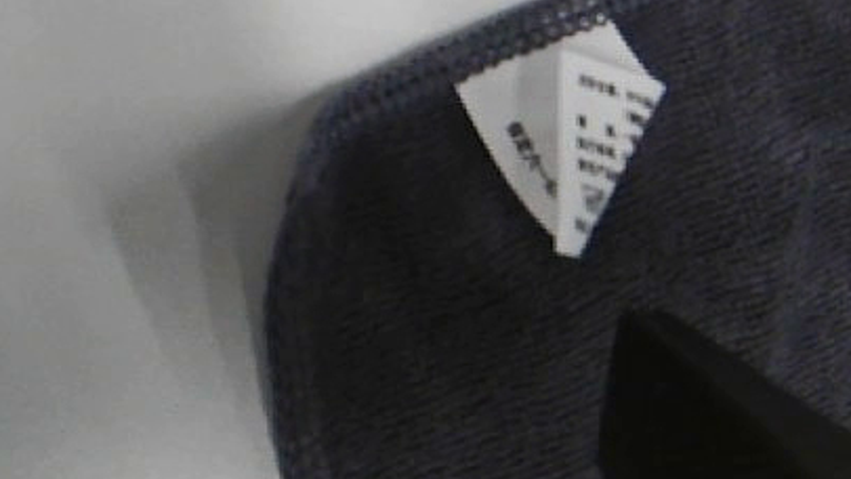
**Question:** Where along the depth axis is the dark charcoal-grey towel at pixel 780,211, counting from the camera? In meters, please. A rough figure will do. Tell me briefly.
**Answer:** Estimated at 0.16 m.

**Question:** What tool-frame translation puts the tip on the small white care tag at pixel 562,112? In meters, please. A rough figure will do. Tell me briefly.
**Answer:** Roughly 0.04 m right, 0.02 m up and 0.04 m forward.

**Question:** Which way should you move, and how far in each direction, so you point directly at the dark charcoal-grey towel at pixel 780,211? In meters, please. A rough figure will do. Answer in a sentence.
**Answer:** You'd go 0.08 m right and 0.00 m up.

